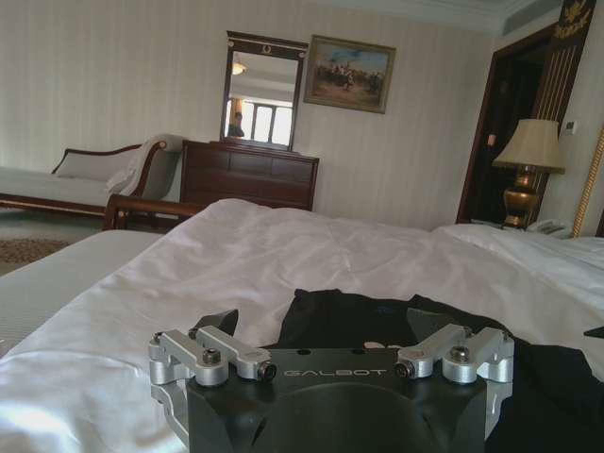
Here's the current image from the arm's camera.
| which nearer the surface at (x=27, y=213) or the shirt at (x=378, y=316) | The shirt at (x=378, y=316) |
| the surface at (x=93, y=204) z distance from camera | 9.4 ft |
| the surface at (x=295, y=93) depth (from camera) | 11.4 ft |
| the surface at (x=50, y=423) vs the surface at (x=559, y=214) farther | The surface at (x=559, y=214) |
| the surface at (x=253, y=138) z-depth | 11.6 ft |
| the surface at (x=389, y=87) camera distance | 11.6 ft |
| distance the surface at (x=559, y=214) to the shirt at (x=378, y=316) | 7.8 ft |
